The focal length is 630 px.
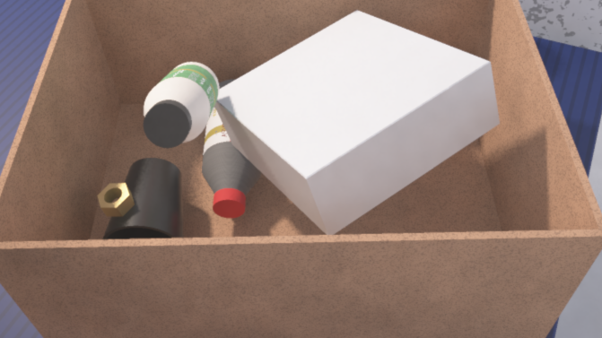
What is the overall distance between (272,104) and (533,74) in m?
0.207

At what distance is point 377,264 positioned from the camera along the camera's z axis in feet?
1.376

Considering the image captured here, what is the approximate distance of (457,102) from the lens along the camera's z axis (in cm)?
46.7

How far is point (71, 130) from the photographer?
1.831ft

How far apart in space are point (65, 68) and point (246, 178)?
18.9cm

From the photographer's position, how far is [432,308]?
47.0 centimetres

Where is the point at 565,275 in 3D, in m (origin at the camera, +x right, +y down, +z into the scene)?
(0.178, 0.072, 0.433)

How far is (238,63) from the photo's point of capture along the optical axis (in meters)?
0.668

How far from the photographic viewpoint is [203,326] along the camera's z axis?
0.490m

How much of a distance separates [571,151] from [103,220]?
42.1 cm

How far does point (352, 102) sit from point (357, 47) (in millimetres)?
83

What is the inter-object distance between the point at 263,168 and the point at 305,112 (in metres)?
0.069

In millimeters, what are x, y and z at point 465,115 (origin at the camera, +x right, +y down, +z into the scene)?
(123, -40, 477)

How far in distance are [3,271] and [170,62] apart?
312mm

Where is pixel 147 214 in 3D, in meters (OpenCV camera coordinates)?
(-0.130, 0.039, 0.534)

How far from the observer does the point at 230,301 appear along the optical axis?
45.8cm

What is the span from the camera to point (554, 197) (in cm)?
46.9

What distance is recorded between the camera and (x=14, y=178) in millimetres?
447
